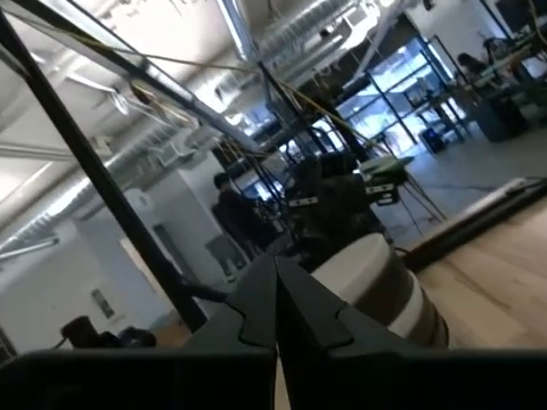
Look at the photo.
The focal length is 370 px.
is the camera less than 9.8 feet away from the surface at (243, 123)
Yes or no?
no

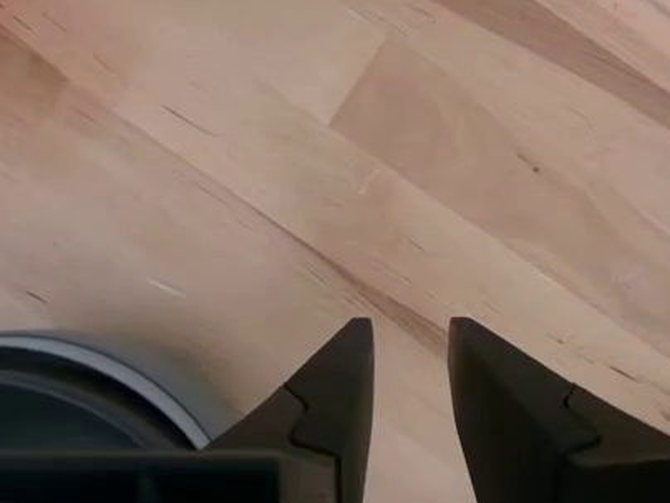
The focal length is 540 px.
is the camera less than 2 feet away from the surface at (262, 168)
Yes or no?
yes

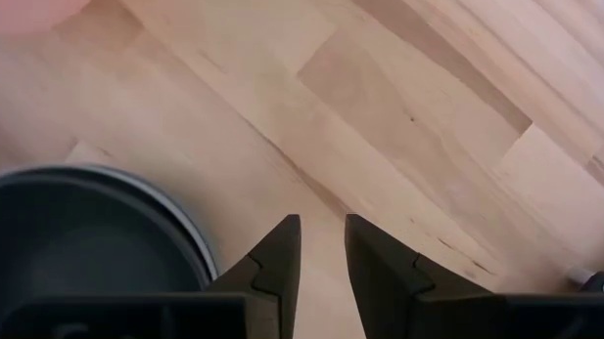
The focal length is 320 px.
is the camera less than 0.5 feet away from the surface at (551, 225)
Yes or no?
no

